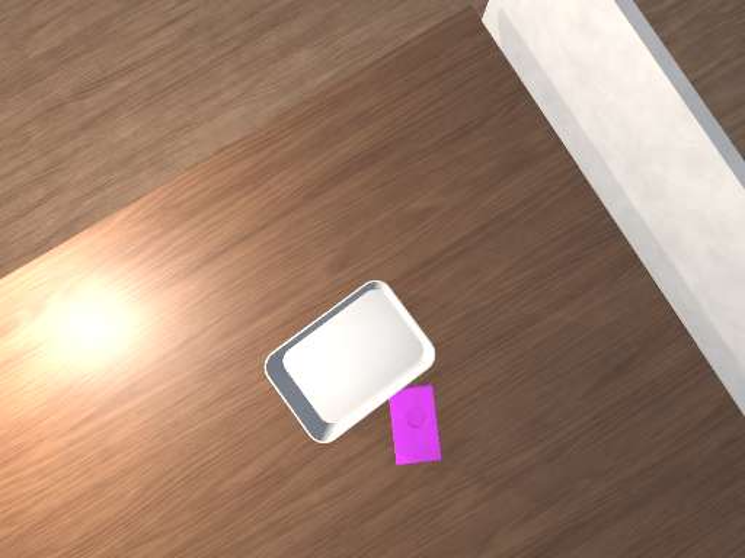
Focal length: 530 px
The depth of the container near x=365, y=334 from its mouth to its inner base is 0.132m.
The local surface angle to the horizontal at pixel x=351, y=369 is 0°.
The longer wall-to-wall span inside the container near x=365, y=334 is 0.188m.
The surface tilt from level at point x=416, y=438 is 0°.
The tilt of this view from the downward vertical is 5°.
